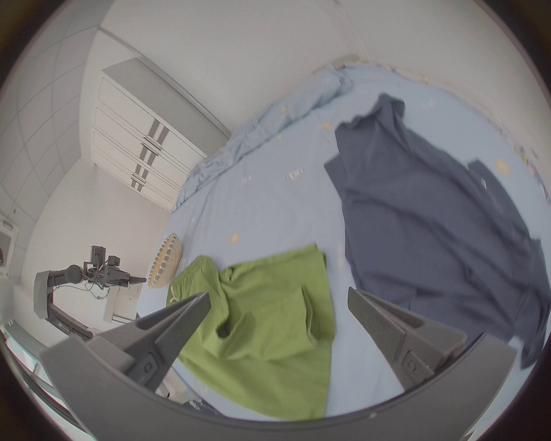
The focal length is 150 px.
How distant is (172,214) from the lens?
1.24 metres

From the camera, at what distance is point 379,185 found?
20.0 cm

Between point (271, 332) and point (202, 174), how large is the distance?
99.6 centimetres

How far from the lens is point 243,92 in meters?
1.21

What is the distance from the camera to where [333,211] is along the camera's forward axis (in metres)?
0.25

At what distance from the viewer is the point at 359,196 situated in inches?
8.59

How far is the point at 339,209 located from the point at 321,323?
0.18m

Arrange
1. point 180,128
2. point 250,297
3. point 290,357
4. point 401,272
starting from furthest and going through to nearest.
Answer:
1. point 180,128
2. point 250,297
3. point 290,357
4. point 401,272

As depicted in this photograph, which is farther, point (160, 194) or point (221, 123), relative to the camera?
point (160, 194)

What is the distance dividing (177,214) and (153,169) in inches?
38.73

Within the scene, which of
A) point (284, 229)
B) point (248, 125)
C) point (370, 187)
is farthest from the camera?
point (248, 125)

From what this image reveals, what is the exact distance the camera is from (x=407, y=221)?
0.523 feet

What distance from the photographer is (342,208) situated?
234mm

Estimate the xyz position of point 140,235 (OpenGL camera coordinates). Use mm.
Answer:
(-2367, -255, -2059)

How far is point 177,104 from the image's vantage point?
112.3 cm

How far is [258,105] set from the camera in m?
1.32

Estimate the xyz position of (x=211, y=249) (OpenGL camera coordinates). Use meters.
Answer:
(-0.201, -0.093, -0.450)

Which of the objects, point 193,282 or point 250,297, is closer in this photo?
point 250,297

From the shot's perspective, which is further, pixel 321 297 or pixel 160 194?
pixel 160 194

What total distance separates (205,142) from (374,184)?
5.311 feet

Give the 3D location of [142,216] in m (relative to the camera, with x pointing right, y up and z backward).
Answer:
(-2.251, 0.076, -2.009)

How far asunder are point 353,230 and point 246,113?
1751mm

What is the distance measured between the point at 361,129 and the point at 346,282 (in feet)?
1.11
